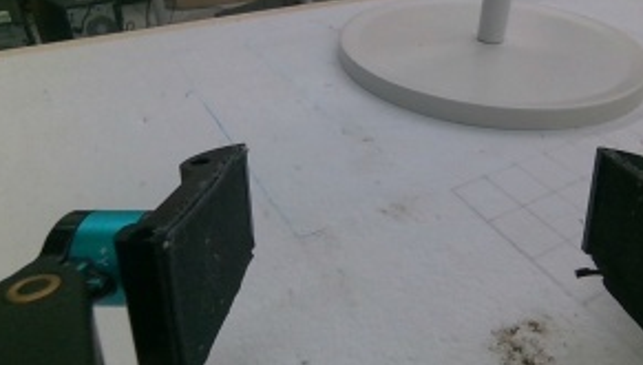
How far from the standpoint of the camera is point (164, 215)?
0.248ft

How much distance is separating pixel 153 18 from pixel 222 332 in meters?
1.954

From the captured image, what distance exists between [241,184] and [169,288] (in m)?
0.034

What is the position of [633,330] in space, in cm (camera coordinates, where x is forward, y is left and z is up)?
(14.8, -10.1, -4.8)

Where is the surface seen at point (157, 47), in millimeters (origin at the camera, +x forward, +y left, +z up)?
(353, 117, 98)

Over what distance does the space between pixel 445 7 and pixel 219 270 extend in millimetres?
355

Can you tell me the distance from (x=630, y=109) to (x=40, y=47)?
396mm

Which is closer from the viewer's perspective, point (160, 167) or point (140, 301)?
point (140, 301)

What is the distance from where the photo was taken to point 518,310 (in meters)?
0.157

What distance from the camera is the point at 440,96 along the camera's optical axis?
0.255 meters

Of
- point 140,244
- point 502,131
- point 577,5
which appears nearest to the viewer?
point 140,244

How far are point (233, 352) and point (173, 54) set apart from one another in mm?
249

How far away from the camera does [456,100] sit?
0.821ft

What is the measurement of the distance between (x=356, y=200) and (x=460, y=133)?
0.078 meters

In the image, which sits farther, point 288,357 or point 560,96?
point 560,96

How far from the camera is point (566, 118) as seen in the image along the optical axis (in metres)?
0.243

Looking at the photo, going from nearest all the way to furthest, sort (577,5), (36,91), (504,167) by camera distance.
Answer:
(504,167) < (36,91) < (577,5)

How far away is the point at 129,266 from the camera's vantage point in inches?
2.78

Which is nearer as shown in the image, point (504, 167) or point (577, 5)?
point (504, 167)

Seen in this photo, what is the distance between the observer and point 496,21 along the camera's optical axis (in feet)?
1.000

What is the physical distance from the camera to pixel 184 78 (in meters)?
0.311

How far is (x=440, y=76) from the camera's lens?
0.907 feet

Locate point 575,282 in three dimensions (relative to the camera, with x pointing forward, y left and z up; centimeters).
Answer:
(16.5, -9.1, -3.6)
